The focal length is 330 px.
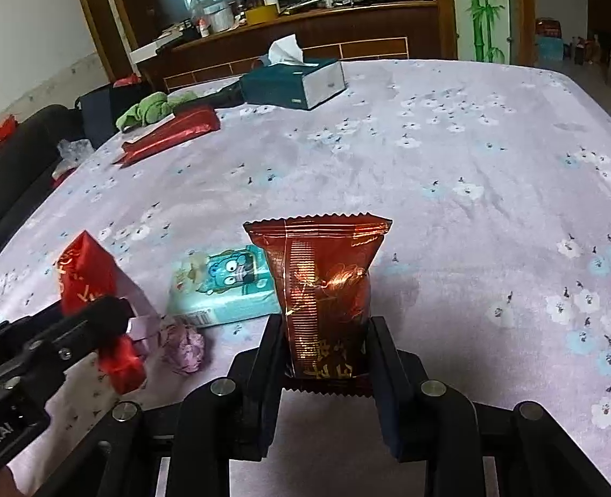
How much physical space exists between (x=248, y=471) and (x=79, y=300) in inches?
4.61

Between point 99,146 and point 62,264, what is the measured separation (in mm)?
1285

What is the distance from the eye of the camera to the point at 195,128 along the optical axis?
44.6 centimetres

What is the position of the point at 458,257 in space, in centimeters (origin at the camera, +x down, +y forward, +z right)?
(0.6, 19.8, 9.9)

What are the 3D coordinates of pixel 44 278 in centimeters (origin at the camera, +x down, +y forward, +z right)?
(3.7, 29.7, -30.6)

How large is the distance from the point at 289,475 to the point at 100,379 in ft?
0.492

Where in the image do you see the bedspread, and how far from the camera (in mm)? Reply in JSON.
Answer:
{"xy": [492, 169], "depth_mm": 255}

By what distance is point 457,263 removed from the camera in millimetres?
195

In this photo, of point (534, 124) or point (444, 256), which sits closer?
point (444, 256)

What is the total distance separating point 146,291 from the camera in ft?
0.797

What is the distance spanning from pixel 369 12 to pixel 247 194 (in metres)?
0.816

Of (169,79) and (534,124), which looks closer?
(534,124)

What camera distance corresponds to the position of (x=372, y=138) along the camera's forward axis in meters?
0.332

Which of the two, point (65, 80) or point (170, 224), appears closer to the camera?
point (170, 224)

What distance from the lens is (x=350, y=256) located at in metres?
0.106

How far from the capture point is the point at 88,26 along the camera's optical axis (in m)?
1.050

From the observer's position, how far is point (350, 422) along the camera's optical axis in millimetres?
144

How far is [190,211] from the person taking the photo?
1.005ft
